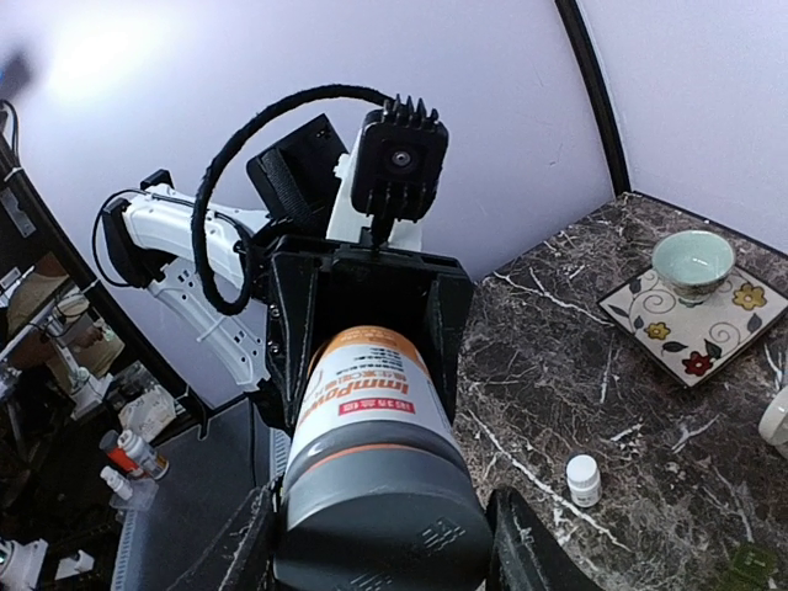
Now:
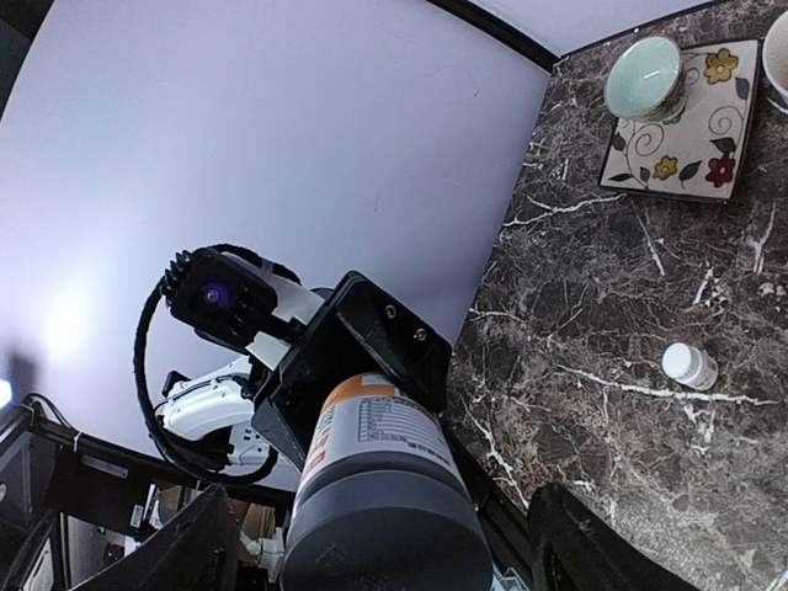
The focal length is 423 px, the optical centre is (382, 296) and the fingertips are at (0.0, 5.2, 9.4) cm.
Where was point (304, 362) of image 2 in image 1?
[366, 272]
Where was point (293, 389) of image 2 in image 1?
[333, 275]
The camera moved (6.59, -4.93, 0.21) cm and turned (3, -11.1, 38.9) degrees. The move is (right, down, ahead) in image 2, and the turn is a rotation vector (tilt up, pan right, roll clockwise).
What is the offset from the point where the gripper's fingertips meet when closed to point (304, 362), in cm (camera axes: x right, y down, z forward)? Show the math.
In image 1: (366, 272)
Lens distortion: small
With the camera's turn undone = (366, 272) rotated by (-3, 11.1, -38.9) degrees = (438, 281)
Disparity in x = 438 - 304 = 134 px
Pixels from centre = 438 - 382 = 56 px
Depth = (focal length × move right - pixels from centre × move ahead) / disparity = (423 × 6.59 - 56 × 0.21) / 134 = (2787.57 - 11.76) / 134 = 2775.81 / 134 = 20.7 cm
Right of the camera = (x - centre x) × depth / focal length = (304 - 382) × 20.7 / 423 = -3.8 cm
Down from the camera = (y - centre y) × depth / focal length = (362 - 296) × 20.7 / 423 = 3.2 cm
Offset = (right, down, depth) - fingertips = (-3.8, 3.2, 20.7) - (0.0, 5.2, 9.4) = (-3.8, -2.0, 11.3) cm
Between the fingers? no
